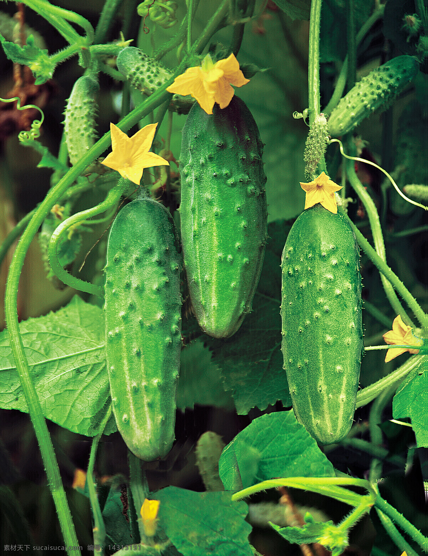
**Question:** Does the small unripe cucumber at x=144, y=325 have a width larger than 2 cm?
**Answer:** Yes

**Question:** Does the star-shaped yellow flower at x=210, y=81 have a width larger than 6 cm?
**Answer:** No

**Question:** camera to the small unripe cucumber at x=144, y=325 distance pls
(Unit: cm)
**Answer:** 30.3 cm

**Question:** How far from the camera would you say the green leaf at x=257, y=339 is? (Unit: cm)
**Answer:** 34.5 cm

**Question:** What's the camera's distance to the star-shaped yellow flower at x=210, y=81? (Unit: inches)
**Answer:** 12.0 in

